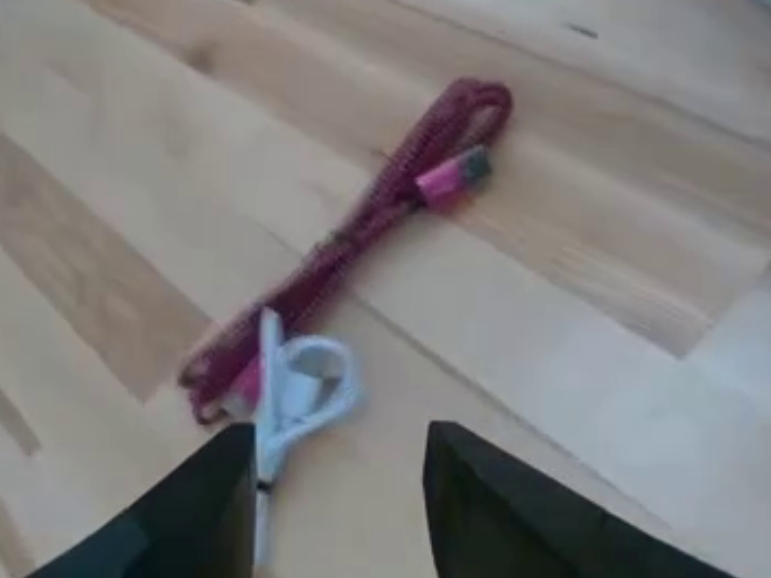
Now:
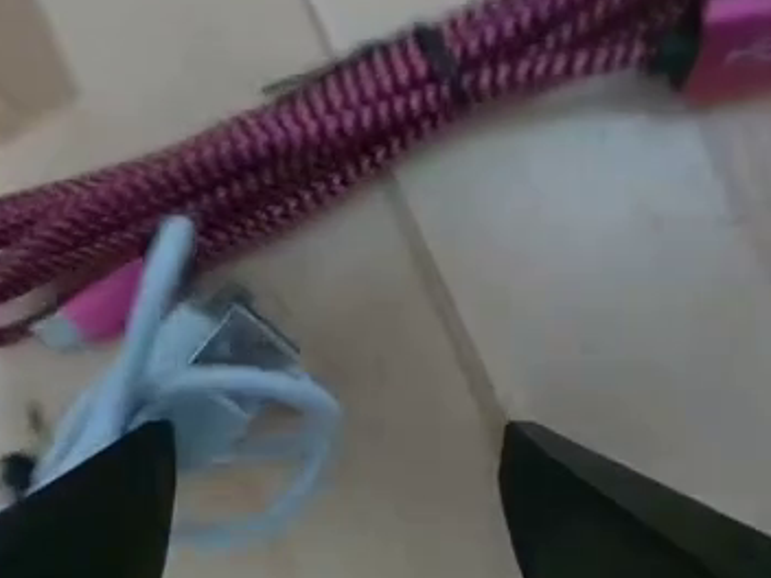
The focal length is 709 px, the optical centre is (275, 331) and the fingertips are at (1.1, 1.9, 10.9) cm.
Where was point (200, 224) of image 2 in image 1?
[279, 313]
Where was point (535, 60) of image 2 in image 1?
[374, 222]
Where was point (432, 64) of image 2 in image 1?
[339, 239]
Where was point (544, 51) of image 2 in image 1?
[375, 218]
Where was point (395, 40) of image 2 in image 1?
[324, 239]
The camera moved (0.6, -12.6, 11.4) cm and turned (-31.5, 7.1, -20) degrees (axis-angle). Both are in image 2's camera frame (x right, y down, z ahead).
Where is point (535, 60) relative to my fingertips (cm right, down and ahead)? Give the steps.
Match in image 1: (374, 222)
Lens distortion: small
Corrected for the turn = (374, 222) rotated by (31.5, -7.1, 20) degrees = (419, -212)
Disparity in y = -212 - 60 = -272 px
Pixels from centre = -212 - 331 = -543 px
Depth = (focal length * move down - pixels from centre * move ahead) / disparity = (709 * (-12.6) - (-543) * 11.4) / (-272) = (-8933.4 - (-6190.2)) / (-272) = -2743.2 / (-272) = 10.1 cm
Right of the camera = (x - centre x) * depth / focal length = (535 - 275) * 10.1 / 709 = 3.7 cm
Down from the camera = (y - centre y) * depth / focal length = (60 - 331) * 10.1 / 709 = -3.9 cm
From the fingertips = (right, down, depth) - fingertips = (3.7, -3.9, 10.1) - (1.1, 1.9, 10.9) = (2.6, -5.8, -0.8) cm
Between the fingers? no
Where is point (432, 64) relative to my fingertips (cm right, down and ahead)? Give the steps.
Match in image 1: (339, 239)
Lens distortion: small
Corrected for the turn = (339, 239) rotated by (31.5, -7.1, 20) degrees = (371, -207)
Disparity in y = -207 - 64 = -271 px
Pixels from centre = -207 - 331 = -538 px
Depth = (focal length * move down - pixels from centre * move ahead) / disparity = (709 * (-12.6) - (-538) * 11.4) / (-271) = (-8933.4 - (-6133.2)) / (-271) = -2800.2 / (-271) = 10.3 cm
Right of the camera = (x - centre x) * depth / focal length = (432 - 275) * 10.3 / 709 = 2.3 cm
Down from the camera = (y - centre y) * depth / focal length = (64 - 331) * 10.3 / 709 = -3.9 cm
From the fingertips = (right, down, depth) - fingertips = (2.3, -3.9, 10.3) - (1.1, 1.9, 10.9) = (1.2, -5.8, -0.6) cm
Between the fingers? no
